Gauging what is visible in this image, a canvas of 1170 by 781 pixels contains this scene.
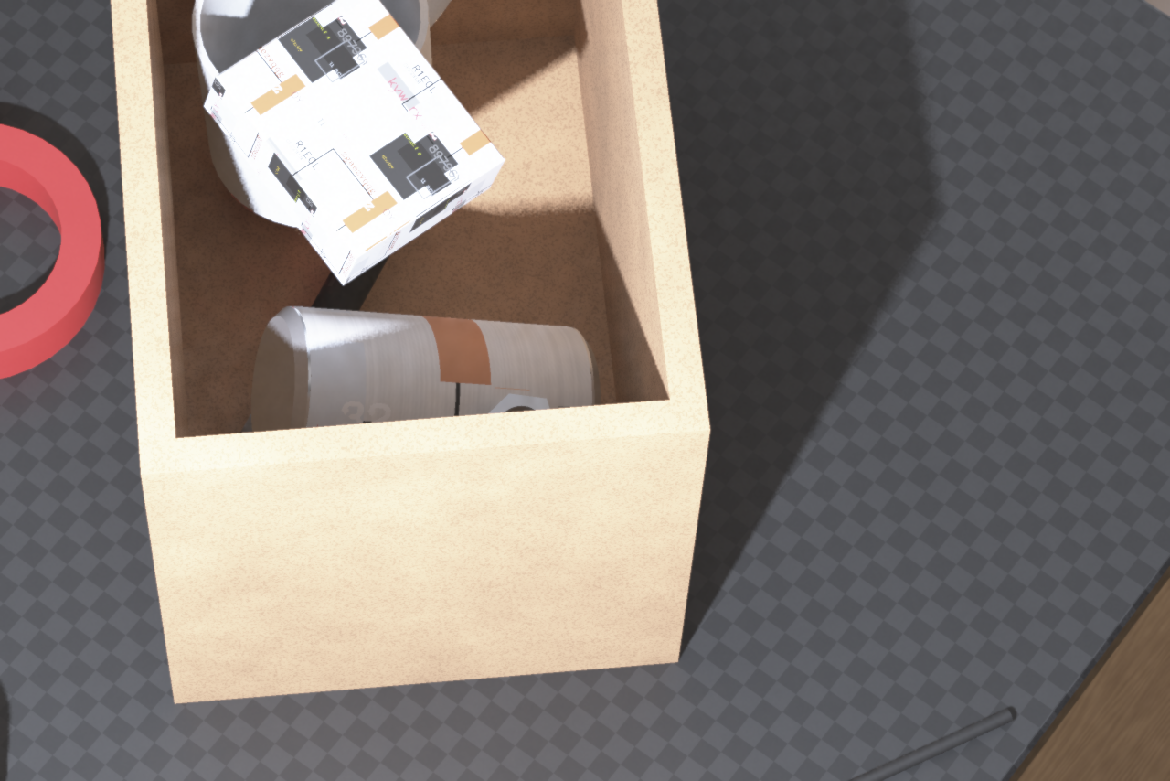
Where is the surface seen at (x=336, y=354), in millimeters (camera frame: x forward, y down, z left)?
(1624, -14, 93)

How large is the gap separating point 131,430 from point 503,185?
188 mm

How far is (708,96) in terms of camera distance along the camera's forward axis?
6.029 feet

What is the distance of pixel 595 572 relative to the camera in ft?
5.363

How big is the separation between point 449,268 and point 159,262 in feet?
0.866

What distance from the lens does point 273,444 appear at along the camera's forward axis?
4.988 feet

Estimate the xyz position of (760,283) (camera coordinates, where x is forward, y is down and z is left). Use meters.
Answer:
(1.800, -0.044, -0.073)

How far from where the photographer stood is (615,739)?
67.40 inches

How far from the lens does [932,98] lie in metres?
1.841

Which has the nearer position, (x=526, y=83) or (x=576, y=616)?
(x=576, y=616)

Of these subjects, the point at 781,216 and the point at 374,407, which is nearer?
the point at 374,407

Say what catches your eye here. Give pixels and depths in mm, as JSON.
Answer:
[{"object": "box", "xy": [353, 133], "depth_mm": 1617}]

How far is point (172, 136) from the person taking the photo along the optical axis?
1818mm

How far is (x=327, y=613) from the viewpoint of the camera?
5.395ft

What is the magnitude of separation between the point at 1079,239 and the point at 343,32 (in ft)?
1.171

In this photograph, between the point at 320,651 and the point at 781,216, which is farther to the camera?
the point at 781,216

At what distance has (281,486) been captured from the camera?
153.5 cm

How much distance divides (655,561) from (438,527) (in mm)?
96
